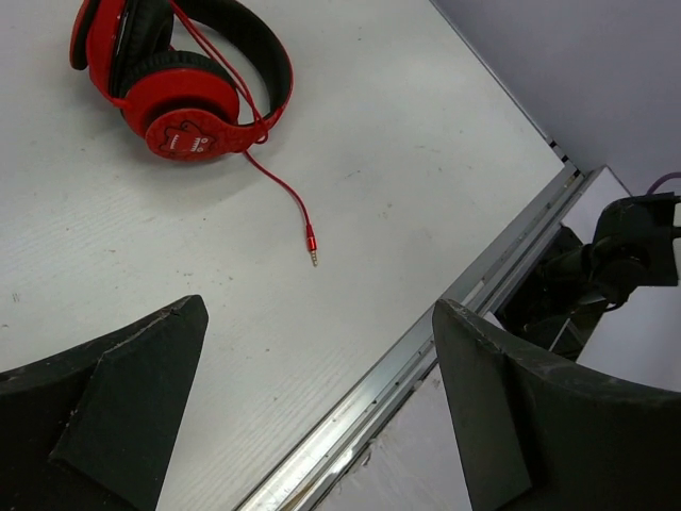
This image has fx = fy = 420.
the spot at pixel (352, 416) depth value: 34.4 centimeters
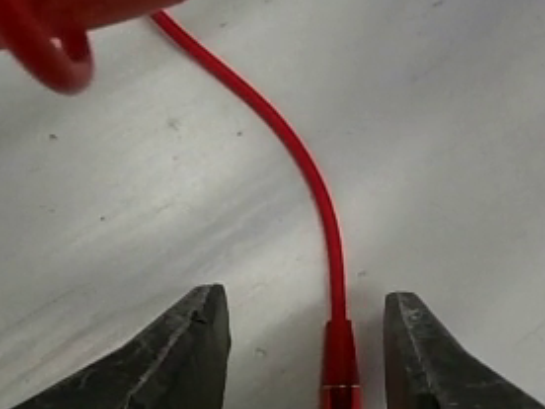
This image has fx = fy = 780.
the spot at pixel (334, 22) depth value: 17.3 centimeters
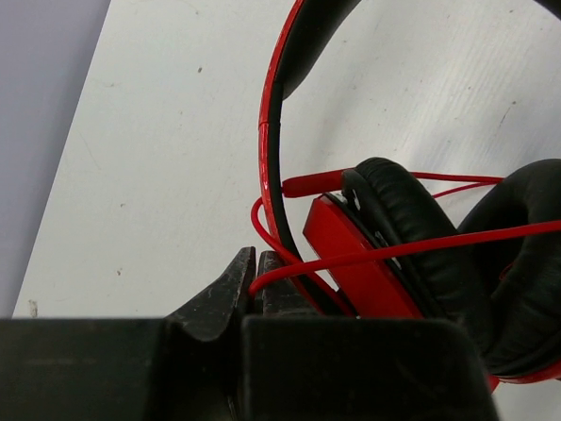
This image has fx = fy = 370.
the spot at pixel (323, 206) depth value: 15.0 centimeters
